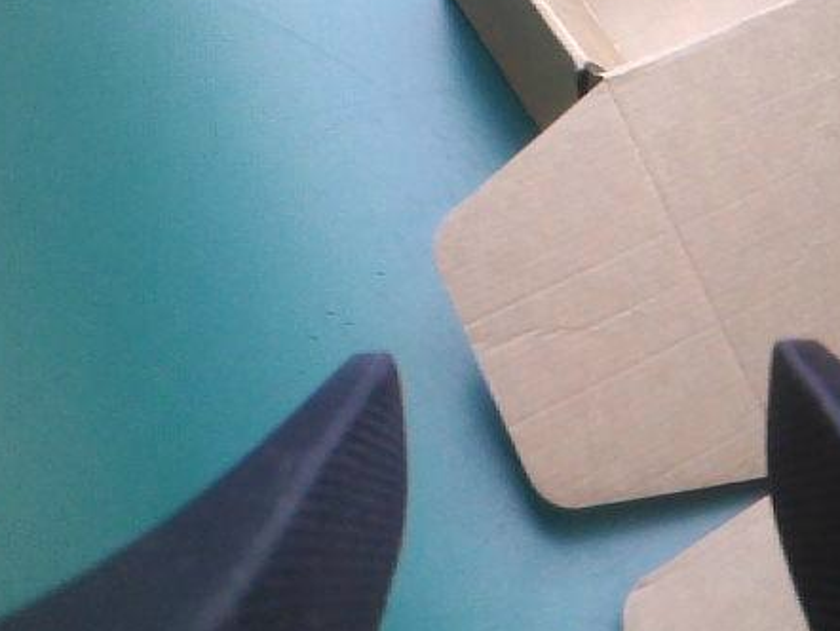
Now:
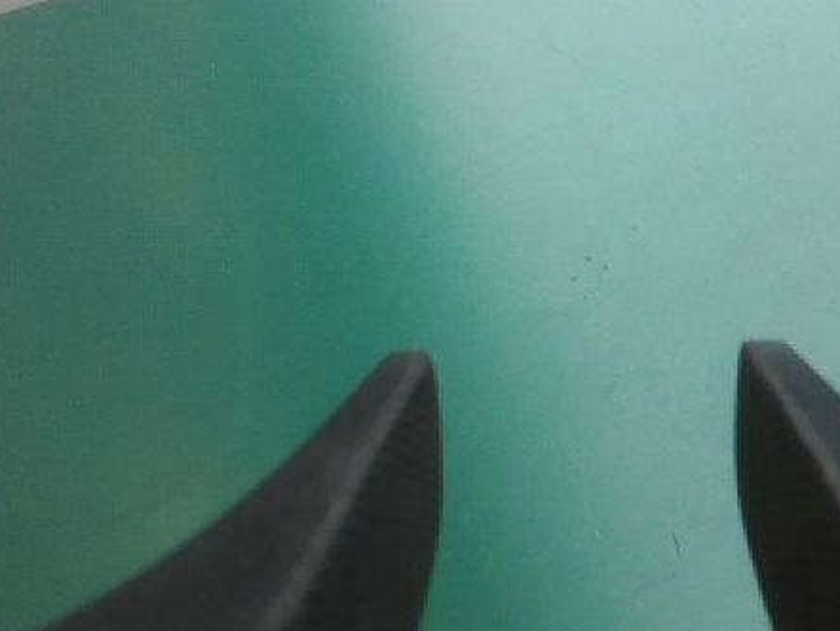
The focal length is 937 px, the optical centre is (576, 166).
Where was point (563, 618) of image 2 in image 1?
out of view
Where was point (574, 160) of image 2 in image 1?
[314, 191]
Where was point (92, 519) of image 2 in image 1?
out of view
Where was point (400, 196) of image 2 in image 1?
[109, 234]
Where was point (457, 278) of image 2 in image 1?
[175, 341]
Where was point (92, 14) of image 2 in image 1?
out of view
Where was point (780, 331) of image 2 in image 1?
[518, 401]
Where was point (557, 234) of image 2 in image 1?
[292, 285]
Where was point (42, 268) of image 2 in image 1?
out of view
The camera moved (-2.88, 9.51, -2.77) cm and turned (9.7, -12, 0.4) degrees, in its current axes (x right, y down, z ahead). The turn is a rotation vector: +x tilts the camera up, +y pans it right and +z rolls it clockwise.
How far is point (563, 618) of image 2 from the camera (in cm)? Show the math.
Match in image 1: out of view, so can't triangulate
Depth by eye: about 33.3 cm
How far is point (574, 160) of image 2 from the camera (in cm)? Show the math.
Match in image 1: (314, 191)
Lens distortion: small
Without the rotation = (314, 191) rotated by (-9.7, 12, -0.4) degrees = (515, 350)
Disparity in y = 350 - 160 = 190 px
Pixels from centre = 350 - 166 = 184 px
Depth = (focal length * move down - pixels from centre * move ahead) / disparity = (937 * 9.51 - 184 * (-2.77)) / 190 = (8910.87 - (-509.68)) / 190 = 9420.55 / 190 = 49.6 cm
